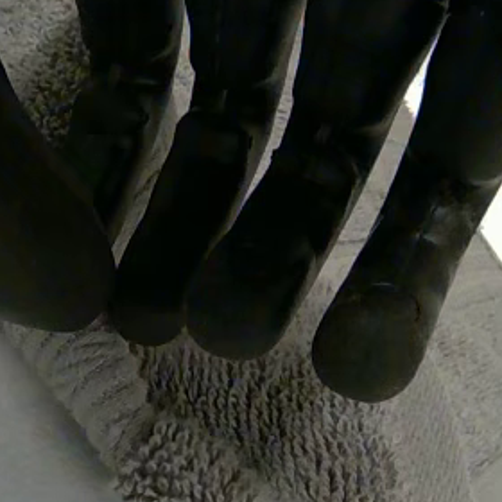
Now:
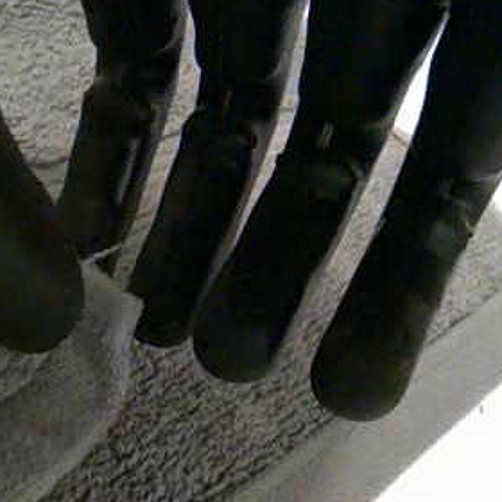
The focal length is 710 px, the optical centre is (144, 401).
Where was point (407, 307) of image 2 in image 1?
on the gripper
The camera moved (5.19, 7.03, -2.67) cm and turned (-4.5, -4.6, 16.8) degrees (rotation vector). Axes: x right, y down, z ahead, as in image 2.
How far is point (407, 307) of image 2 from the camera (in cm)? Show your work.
In image 1: it moves with the camera, so can't triangulate
Estimated depth ≈ 10.7 cm
